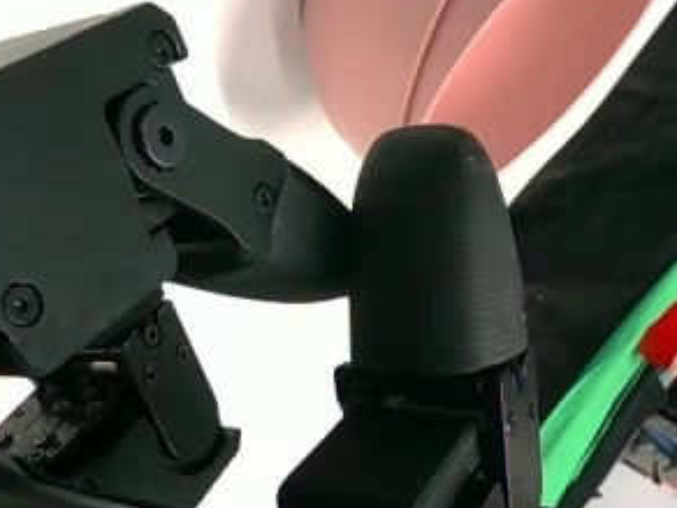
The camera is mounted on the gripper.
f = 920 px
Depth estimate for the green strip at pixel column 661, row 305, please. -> Approximately 93.1 centimeters.
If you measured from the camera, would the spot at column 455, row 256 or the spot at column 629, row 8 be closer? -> The spot at column 455, row 256.
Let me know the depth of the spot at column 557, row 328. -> Approximately 90.1 centimeters.
